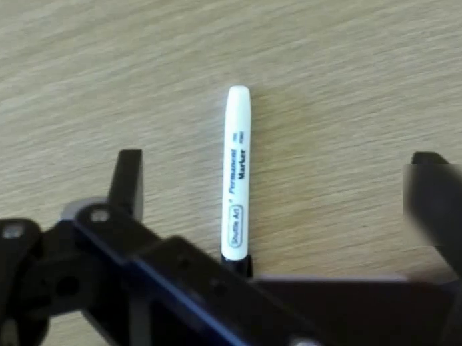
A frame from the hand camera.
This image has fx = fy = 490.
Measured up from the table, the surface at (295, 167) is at 0.0 centimetres.
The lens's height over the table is 20.5 centimetres.
